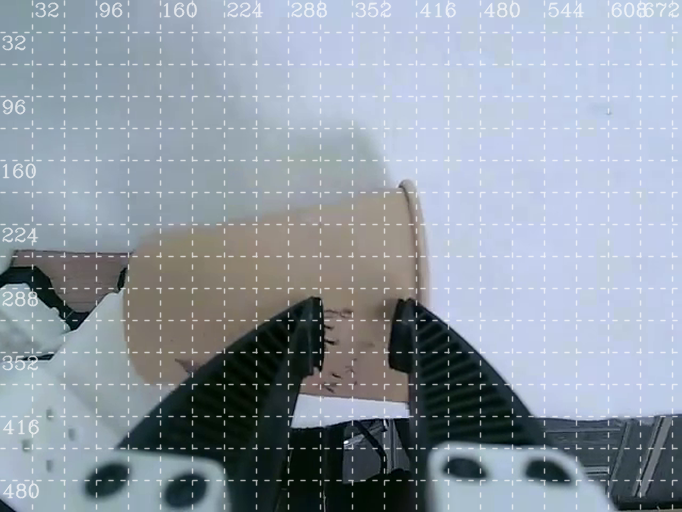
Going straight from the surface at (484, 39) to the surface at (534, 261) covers 8.8 cm.
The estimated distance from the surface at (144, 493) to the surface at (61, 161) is 15.4 cm.
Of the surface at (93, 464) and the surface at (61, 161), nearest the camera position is the surface at (93, 464).
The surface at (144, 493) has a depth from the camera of 7.0 cm.
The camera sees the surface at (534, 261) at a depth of 19.7 cm.
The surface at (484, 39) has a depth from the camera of 16.2 cm.
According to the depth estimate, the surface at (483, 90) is 16.9 cm from the camera.
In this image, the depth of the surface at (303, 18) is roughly 16.1 cm.
